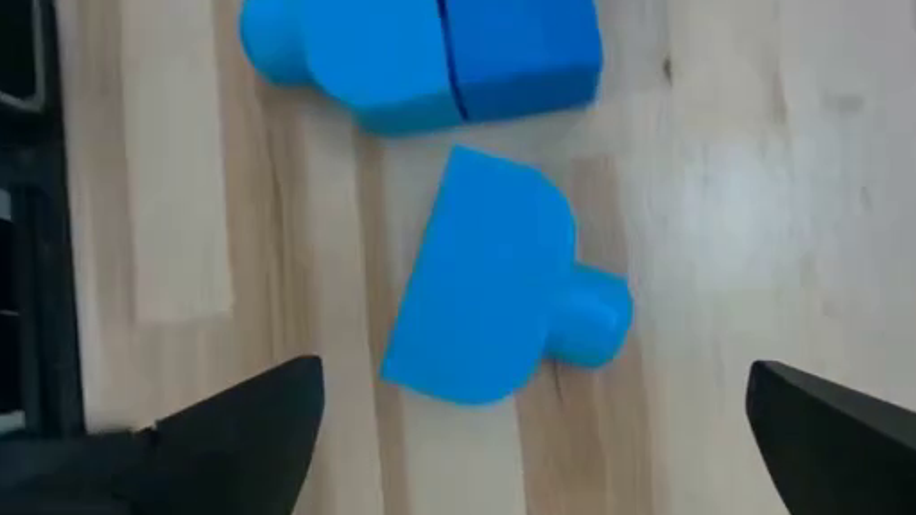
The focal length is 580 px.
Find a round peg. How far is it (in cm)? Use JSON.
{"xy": [493, 298], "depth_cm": 14.9}
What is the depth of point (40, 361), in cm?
19.0
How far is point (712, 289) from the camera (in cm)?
17.5
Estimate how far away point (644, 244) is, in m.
0.177
